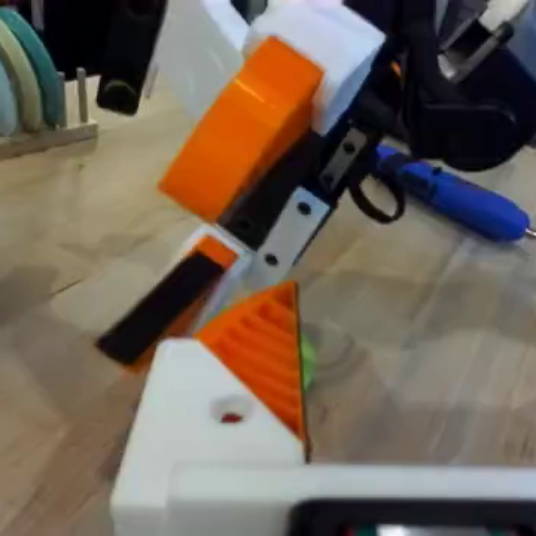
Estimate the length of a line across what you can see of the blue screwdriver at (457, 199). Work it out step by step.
True span ≈ 4.4 cm
Opposite edges: (448, 218), (466, 182)
Apparent span = √((466 - 448)² + (218 - 182)²) = 40 px
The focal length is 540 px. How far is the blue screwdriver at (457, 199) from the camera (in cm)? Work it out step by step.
Depth = focal length × true span / apparent span = 540 × 4.4 / 40 = 59.4 cm
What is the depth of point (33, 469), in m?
0.288
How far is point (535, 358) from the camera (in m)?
0.454
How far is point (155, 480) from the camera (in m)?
0.091
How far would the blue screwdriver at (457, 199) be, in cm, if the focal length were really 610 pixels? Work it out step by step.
Depth = focal length × true span / apparent span = 610 × 4.4 / 40 = 67.1 cm
